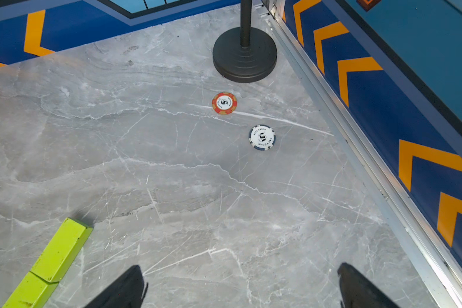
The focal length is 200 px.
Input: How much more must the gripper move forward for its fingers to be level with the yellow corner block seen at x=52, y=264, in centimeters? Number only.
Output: 8.8
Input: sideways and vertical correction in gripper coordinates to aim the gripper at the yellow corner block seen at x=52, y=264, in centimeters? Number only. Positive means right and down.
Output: -21.6, 10.9
